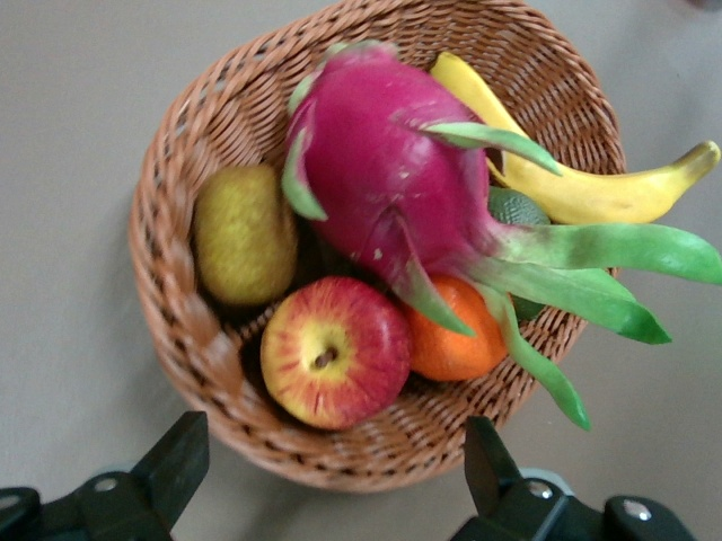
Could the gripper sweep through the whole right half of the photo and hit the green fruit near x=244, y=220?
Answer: no
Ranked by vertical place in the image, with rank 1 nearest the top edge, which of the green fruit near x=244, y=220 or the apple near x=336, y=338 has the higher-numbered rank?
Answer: the apple
